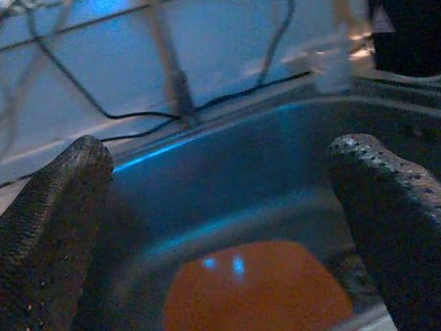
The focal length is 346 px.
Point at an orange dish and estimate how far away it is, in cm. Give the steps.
Position in the image: (258, 289)
Opposite edges: (171, 285), (340, 285)
Span in the image = 340 − 171 = 169 px
Actual span ≈ 19.4 cm
Distance from the camera = focal length × actual span / span in the image = 346 × 19.4 / 169 = 39.7 cm
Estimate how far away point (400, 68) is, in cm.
51.0
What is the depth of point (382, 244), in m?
0.07
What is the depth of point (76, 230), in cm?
7.6
